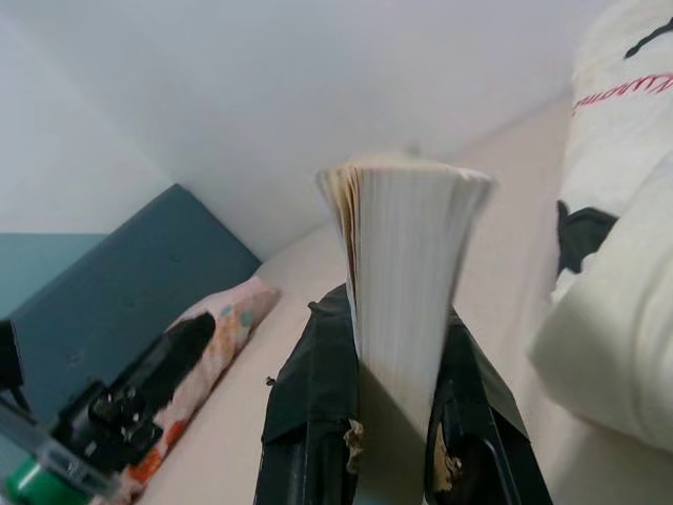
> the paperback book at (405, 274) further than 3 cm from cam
yes
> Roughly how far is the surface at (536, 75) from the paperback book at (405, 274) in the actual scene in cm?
I'd say 89.8 cm.
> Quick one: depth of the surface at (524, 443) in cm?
Looks like 6.2 cm.
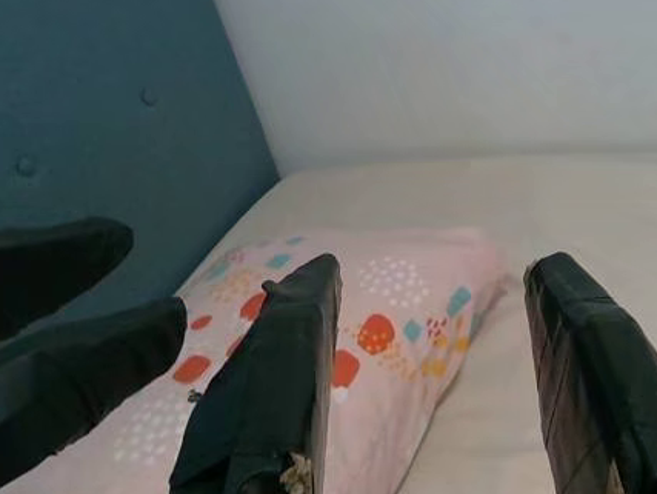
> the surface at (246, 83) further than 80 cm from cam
yes
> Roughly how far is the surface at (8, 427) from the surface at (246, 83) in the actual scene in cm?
I'd say 101.3 cm.
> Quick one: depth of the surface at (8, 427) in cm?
Looks like 13.3 cm.
